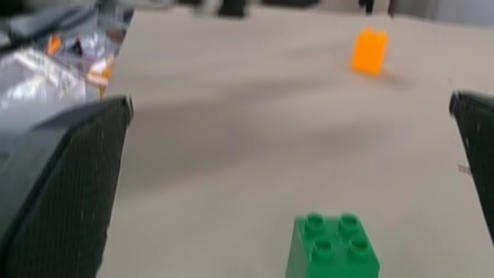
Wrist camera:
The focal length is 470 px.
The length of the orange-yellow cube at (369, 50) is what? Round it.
Roughly 2 inches.
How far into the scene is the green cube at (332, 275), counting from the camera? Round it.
Roughly 8 inches.
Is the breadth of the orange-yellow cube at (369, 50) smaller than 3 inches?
Yes.
